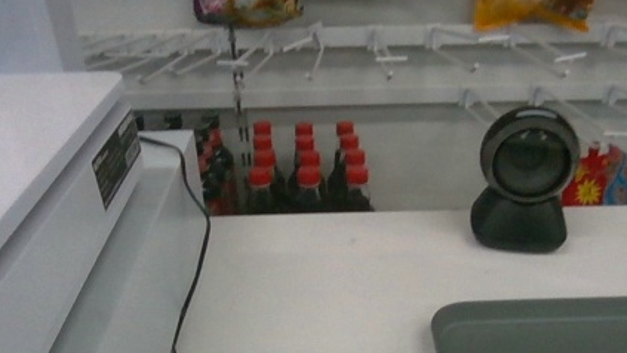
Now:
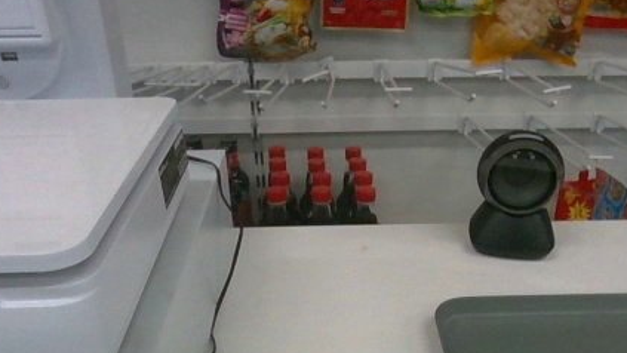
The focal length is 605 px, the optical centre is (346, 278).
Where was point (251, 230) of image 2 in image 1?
[225, 221]
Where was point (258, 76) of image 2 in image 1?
[240, 44]
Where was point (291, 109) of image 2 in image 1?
[276, 80]
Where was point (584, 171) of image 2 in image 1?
[595, 147]
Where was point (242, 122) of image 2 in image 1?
[224, 95]
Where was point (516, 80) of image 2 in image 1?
[523, 48]
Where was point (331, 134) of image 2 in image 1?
[320, 108]
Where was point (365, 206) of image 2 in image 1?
[356, 189]
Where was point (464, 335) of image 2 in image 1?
[465, 347]
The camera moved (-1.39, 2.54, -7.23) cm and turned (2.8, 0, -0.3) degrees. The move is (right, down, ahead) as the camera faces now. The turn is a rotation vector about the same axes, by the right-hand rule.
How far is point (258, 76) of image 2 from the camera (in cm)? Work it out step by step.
In image 1: (240, 44)
Lens distortion: small
Corrected for the turn = (240, 44) rotated by (-2.8, 0, 0.3) degrees = (243, 77)
Shift in x = 243 - 258 = -15 px
Pixels from centre = 243 - 346 = -103 px
Depth = (focal length * move right - pixels from centre * move ahead) / shift = (605 * (-1.39) - (-103) * (-7.23)) / (-15) = (-840.95 - 744.69) / (-15) = -1585.64 / (-15) = 105.7 cm
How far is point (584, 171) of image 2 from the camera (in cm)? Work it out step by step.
In image 1: (595, 147)
Lens distortion: small
Corrected for the turn = (595, 147) rotated by (-2.8, 0, 0.3) degrees = (593, 179)
Shift in x = 593 - 584 = 9 px, too small to triangulate
Depth by eye: about 115.1 cm
